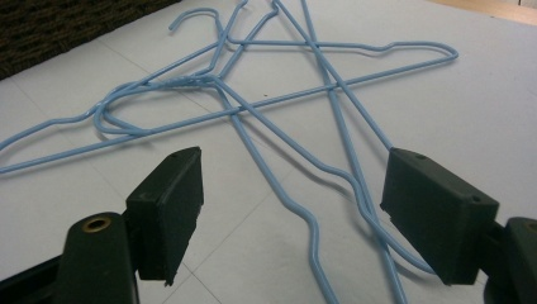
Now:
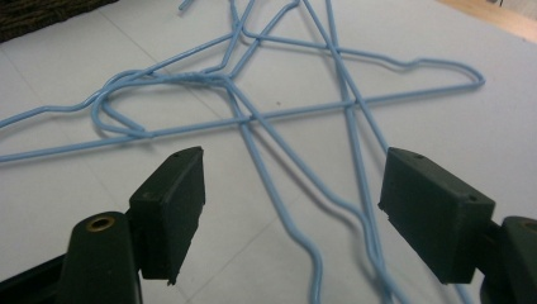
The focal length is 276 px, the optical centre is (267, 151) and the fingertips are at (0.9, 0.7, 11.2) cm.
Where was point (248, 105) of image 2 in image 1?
[237, 98]
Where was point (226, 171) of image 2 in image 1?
[220, 157]
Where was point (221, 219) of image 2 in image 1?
[218, 199]
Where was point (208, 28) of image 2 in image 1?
[196, 41]
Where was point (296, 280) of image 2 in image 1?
[295, 245]
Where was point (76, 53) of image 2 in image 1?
[78, 76]
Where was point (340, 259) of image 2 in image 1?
[335, 221]
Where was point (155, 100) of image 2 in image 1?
[151, 106]
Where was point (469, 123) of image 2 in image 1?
[448, 91]
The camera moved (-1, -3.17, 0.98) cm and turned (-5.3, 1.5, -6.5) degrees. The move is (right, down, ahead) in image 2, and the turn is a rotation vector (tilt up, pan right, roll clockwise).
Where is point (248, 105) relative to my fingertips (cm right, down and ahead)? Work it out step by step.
Same point in image 1: (237, 98)
Lens distortion: small
Corrected for the turn = (237, 98) rotated by (5.3, -1.5, 6.5) degrees = (237, 67)
Shift in y = 67 - 105 = -38 px
Pixels from centre = 67 - 151 = -84 px
Depth = (focal length × move down - pixels from centre × move ahead) / shift = (276 × (-3.17) - (-84) × 0.98) / (-38) = (-874.92 - (-82.32)) / (-38) = -792.6 / (-38) = 20.9 cm
Right of the camera = (x - centre x) × depth / focal length = (248 - 267) × 20.9 / 276 = -1.4 cm
Down from the camera = (y - centre y) × depth / focal length = (105 - 151) × 20.9 / 276 = -3.5 cm
From the fingertips = (right, down, depth) - fingertips = (-1.4, -3.5, 20.9) - (0.9, 0.7, 11.2) = (-2.3, -4.2, 9.7) cm
Between the fingers? no
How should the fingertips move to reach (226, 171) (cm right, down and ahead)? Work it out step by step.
Same point in image 1: (220, 157)
Lens distortion: small
Corrected for the turn = (220, 157) rotated by (5.3, -1.5, 6.5) degrees = (213, 126)
Shift in y = 126 - 171 = -45 px
Pixels from centre = 126 - 151 = -25 px
Depth = (focal length × move down - pixels from centre × move ahead) / shift = (276 × (-3.17) - (-25) × 0.98) / (-45) = (-874.92 - (-24.5)) / (-45) = -850.42 / (-45) = 18.9 cm
Right of the camera = (x - centre x) × depth / focal length = (226 - 267) × 18.9 / 276 = -2.8 cm
Down from the camera = (y - centre y) × depth / focal length = (171 - 151) × 18.9 / 276 = 1.4 cm
From the fingertips = (right, down, depth) - fingertips = (-2.8, 1.4, 18.9) - (0.9, 0.7, 11.2) = (-3.7, 0.7, 7.7) cm
Between the fingers? no
